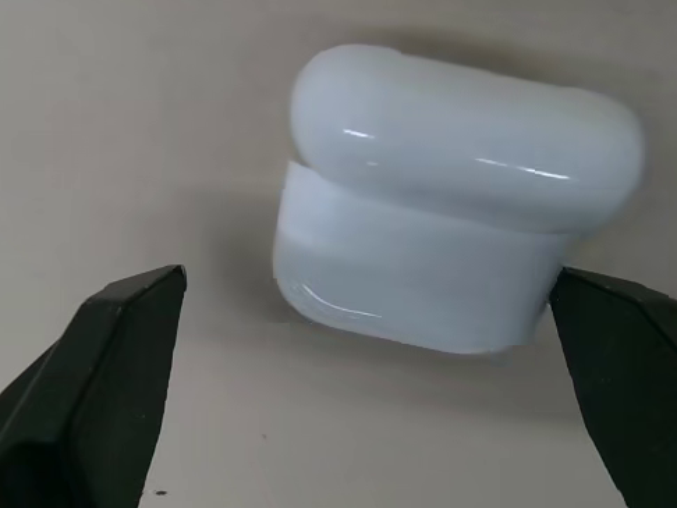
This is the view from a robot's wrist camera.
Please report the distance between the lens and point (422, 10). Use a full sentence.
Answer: The camera is separated from point (422, 10) by 93 mm.
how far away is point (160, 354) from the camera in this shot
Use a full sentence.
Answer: The distance from the camera to point (160, 354) is 86 mm.
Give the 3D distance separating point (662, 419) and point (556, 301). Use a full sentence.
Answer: The distance from point (662, 419) to point (556, 301) is 32 mm.
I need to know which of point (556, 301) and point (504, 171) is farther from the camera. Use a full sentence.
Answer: Out of point (556, 301) and point (504, 171), the one further from the camera is point (556, 301).
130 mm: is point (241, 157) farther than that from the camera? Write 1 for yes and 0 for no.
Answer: 0
